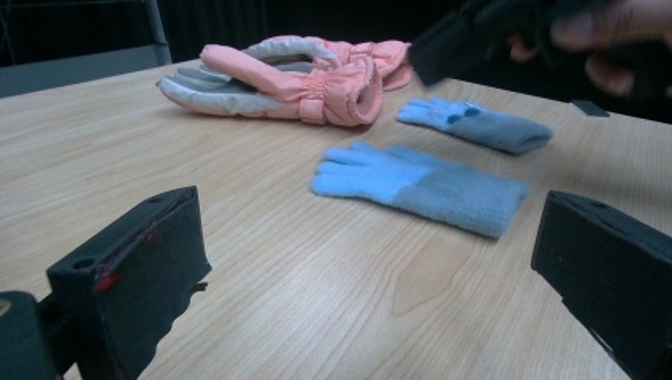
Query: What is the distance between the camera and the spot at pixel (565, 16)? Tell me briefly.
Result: Maybe 7.2 inches.
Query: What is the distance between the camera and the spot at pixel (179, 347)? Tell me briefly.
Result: Maybe 5.4 inches.
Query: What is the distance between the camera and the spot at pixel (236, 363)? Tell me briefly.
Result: Maybe 5.2 inches.
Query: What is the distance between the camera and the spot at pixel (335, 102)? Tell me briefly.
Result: Maybe 11.5 inches.
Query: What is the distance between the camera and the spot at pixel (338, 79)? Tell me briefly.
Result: Maybe 12.1 inches.
